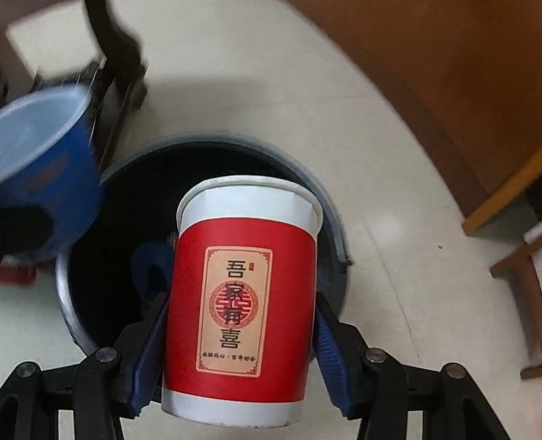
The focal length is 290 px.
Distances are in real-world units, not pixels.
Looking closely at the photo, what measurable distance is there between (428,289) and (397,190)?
0.22 m

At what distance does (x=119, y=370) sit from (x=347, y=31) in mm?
979

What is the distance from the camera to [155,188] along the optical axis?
11.50 inches

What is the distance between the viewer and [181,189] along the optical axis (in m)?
0.32

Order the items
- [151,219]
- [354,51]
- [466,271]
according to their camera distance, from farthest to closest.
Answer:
[354,51] > [466,271] > [151,219]

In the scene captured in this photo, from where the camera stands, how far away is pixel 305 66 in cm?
76.7

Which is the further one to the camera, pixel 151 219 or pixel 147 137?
pixel 147 137

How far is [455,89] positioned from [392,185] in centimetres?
26.7

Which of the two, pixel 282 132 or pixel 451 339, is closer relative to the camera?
pixel 451 339

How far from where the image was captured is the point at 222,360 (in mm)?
79

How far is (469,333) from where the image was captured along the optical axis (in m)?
0.45

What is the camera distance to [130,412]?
56 millimetres

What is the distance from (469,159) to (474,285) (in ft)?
0.88

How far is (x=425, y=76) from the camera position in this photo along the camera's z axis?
54.5cm

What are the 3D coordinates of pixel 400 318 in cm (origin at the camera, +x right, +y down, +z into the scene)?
(23.2, 17.0, 45.1)

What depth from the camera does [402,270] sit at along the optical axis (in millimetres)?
495

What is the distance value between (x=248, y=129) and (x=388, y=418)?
2.018ft

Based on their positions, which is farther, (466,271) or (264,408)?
(466,271)

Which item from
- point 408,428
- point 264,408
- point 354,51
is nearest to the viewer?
point 264,408

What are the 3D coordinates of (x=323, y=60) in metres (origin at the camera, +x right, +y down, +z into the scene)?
(0.176, -0.498, 0.798)

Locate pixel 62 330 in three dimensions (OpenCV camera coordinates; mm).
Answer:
(-349, 190, 367)

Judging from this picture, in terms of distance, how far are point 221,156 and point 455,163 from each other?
0.55 meters

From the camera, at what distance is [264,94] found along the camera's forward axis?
67.8 cm
